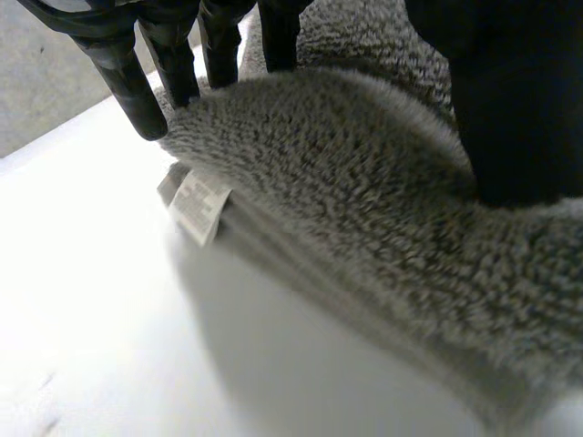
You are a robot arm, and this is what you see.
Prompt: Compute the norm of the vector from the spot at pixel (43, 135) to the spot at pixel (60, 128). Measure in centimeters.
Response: Close to 2.9 centimeters.

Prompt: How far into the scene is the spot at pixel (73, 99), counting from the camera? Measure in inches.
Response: Approximately 22.5 inches.

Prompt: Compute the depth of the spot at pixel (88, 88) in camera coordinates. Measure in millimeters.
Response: Approximately 578 millimeters.

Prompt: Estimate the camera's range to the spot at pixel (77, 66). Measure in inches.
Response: It's about 22.1 inches away.

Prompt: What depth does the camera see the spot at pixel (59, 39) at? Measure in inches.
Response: Its depth is about 21.3 inches.

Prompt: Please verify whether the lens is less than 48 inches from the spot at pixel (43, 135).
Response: yes

